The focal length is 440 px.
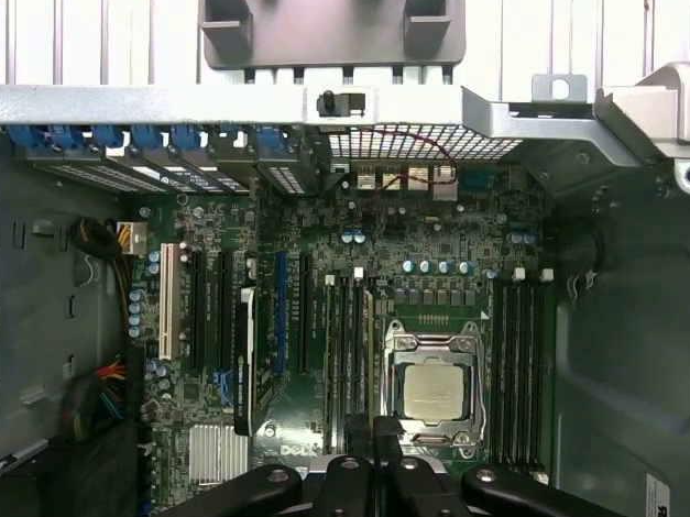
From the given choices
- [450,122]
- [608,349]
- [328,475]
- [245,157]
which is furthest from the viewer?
[608,349]

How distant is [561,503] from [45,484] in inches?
9.68

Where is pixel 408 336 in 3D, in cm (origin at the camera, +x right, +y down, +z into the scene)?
(4.7, 5.7, 32.2)

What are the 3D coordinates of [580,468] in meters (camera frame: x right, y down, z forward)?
(0.157, 0.140, 0.286)

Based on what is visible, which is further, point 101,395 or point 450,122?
point 101,395

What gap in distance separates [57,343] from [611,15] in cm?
46.7

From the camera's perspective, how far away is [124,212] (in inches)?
13.02

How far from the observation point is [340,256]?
0.329 metres

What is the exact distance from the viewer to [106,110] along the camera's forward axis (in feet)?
0.594

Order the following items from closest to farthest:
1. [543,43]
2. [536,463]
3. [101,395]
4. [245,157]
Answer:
[245,157] → [101,395] → [536,463] → [543,43]

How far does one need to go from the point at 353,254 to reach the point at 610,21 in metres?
0.278

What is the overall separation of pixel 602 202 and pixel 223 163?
8.72 inches

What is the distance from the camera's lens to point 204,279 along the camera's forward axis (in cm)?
32.7

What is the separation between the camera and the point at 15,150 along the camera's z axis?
22.2 cm

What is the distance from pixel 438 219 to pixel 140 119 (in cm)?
21.6

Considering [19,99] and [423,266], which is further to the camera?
[423,266]

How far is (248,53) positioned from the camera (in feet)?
1.135

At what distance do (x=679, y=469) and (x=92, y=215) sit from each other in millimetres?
360

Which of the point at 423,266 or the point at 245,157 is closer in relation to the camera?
the point at 245,157

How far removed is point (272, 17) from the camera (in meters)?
0.348

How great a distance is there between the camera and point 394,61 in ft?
1.134

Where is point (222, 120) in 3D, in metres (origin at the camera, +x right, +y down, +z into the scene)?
(-0.050, -0.057, 0.181)

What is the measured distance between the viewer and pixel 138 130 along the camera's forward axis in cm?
20.8
